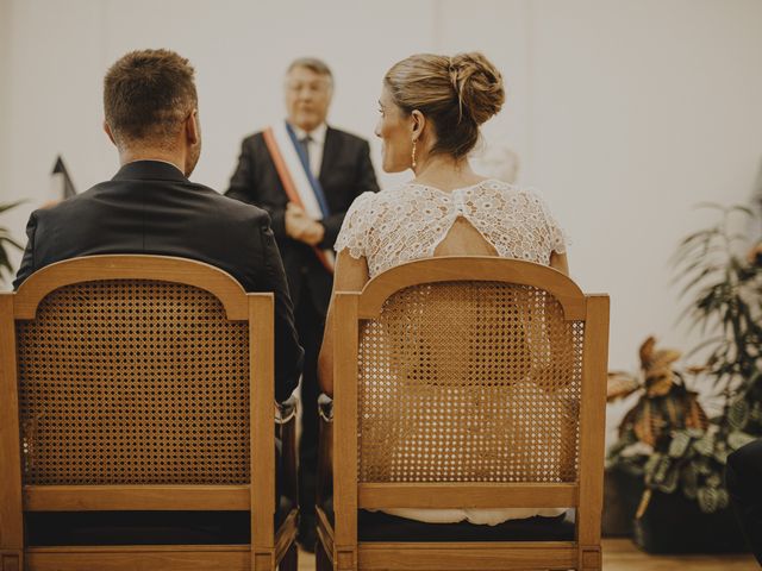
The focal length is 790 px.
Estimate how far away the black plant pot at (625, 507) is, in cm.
301.6
